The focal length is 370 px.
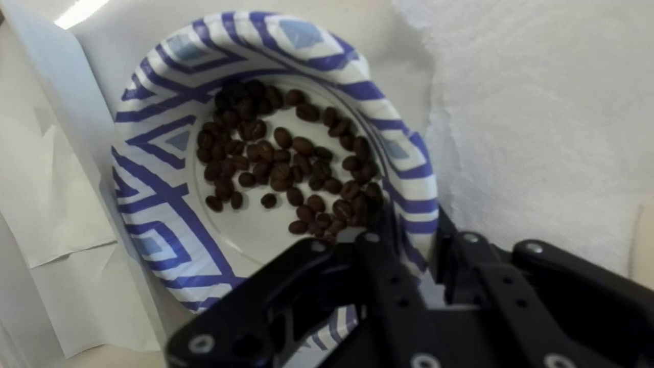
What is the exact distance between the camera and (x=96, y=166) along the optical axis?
164mm

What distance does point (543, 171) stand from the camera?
15.0 centimetres

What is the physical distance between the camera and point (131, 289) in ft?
0.803

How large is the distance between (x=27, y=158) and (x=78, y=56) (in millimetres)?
89

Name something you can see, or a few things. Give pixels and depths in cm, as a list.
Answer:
- beans [280,171]: 18.1 cm
- bowl [159,191]: 18.6 cm

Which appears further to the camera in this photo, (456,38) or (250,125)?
(250,125)

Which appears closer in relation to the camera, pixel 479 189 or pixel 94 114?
pixel 479 189

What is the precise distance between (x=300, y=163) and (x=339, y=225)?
0.035 meters

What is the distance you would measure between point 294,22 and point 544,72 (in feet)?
0.307

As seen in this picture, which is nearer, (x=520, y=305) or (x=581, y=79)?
(x=520, y=305)

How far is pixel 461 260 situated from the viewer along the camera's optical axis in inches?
4.60

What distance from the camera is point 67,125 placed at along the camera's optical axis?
15.8 centimetres

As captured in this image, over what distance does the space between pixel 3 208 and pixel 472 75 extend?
0.297 metres

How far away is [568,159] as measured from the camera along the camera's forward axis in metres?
0.146

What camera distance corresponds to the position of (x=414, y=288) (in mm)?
95

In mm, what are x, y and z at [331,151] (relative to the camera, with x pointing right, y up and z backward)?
(1, 16, -175)

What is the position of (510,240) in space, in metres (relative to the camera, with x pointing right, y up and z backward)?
(0.078, -0.024, -0.163)

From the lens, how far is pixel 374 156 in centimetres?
16.7
